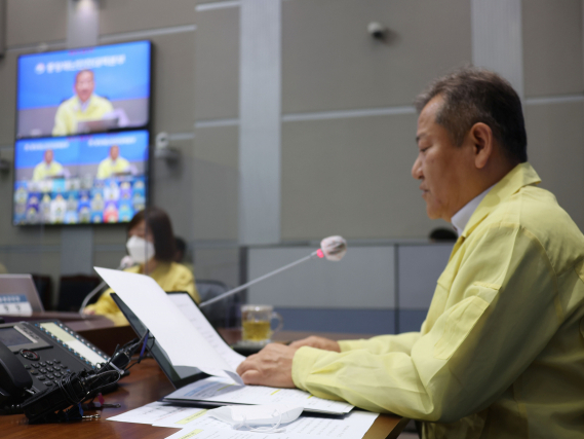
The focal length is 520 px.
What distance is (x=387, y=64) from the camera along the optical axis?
11.4ft

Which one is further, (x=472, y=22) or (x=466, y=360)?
(x=472, y=22)

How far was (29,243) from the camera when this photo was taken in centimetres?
454

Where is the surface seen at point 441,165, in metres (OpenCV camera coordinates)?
(0.34, -0.12, 1.19)

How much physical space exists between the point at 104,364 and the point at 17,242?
4.25 m

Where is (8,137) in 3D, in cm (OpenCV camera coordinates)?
(-267, -77, 488)

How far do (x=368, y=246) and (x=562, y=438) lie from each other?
7.60ft

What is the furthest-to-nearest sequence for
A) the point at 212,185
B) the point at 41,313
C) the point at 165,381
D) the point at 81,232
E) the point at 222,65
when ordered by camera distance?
the point at 81,232 > the point at 222,65 > the point at 212,185 > the point at 41,313 > the point at 165,381

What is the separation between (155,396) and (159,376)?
0.20 metres

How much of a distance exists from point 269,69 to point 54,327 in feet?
9.81

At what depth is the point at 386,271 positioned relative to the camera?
10.1 feet

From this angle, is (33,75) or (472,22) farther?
(33,75)

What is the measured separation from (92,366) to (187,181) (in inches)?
79.1

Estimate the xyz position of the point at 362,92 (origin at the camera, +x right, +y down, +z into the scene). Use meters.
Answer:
(0.48, -0.87, 3.53)

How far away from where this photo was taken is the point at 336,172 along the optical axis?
3.54 metres

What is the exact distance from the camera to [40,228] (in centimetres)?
460

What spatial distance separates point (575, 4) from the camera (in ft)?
10.4

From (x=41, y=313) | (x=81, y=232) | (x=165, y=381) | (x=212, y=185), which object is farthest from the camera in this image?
(x=81, y=232)

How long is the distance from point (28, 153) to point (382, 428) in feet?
15.8

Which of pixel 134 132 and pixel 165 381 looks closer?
pixel 165 381

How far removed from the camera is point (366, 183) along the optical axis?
348cm

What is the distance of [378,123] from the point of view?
3493mm

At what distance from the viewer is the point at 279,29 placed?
370 cm
